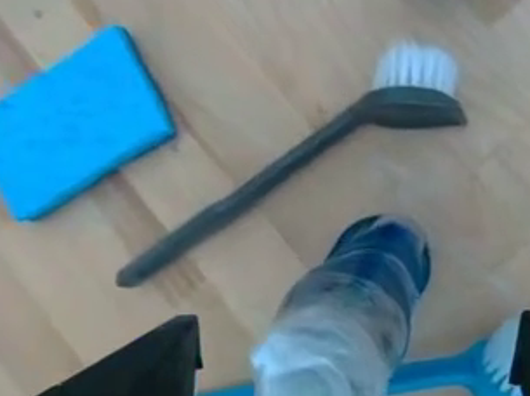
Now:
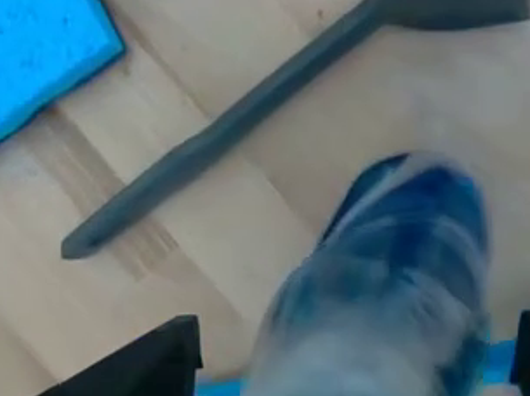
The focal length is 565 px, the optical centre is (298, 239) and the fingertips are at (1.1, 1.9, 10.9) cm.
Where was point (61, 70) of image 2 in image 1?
[126, 145]
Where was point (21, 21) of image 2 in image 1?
[100, 109]
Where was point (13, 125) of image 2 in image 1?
[84, 184]
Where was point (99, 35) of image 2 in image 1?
[158, 122]
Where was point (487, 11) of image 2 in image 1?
[436, 119]
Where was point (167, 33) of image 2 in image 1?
[207, 121]
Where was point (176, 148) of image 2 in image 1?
[209, 206]
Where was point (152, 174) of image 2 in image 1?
[189, 225]
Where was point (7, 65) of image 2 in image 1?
[86, 139]
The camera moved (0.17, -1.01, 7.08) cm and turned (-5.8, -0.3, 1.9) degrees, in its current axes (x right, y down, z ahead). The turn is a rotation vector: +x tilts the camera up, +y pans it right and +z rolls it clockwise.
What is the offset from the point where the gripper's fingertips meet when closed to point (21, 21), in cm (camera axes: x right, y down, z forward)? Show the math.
In image 1: (100, 109)
Lens distortion: small
Corrected for the turn = (100, 109) rotated by (5.8, 0.3, -1.9) degrees = (92, 54)
Parallax in x = 92 − 21 = 71 px
Pixels from centre = 92 − 298 = -206 px
Depth = (focal length × move right − pixels from centre × move ahead) ÷ parallax = (565 × 0.17 − (-206) × 7.08) ÷ 71 = (96.05 − (-1458.48)) ÷ 71 = 1554.53 ÷ 71 = 21.9 cm
Right of the camera ≈ -10.9 cm
Down from the camera ≈ -8.6 cm
From the fingertips = (right, down, depth) − fingertips = (-10.9, -8.6, 21.9) − (1.1, 1.9, 10.9) = (-12.0, -10.5, 11.0) cm
If I closed now, would that point be between the fingertips? no
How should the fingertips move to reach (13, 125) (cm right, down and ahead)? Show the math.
In image 1: (84, 184)
Lens distortion: small
Corrected for the turn = (84, 184) rotated by (5.8, 0.3, -1.9) degrees = (82, 133)
Parallax in x = 82 − 13 = 69 px
Pixels from centre = 82 − 298 = -216 px
Depth = (focal length × move right − pixels from centre × move ahead) ÷ parallax = (565 × 0.17 − (-216) × 7.08) ÷ 69 = (96.05 − (-1529.28)) ÷ 69 = 1625.33 ÷ 69 = 23.6 cm
Right of the camera = (x − centre x) × depth ÷ focal length = (13 − 298) × 23.6 ÷ 565 = -11.9 cm
Down from the camera = (y − centre y) × depth ÷ focal length = (125 − 239) × 23.6 ÷ 565 = -4.8 cm
From the fingertips = (right, down, depth) − fingertips = (-11.9, -4.8, 23.6) − (1.1, 1.9, 10.9) = (-13.0, -6.7, 12.7) cm
If I closed now, would that point be between the fingertips? no
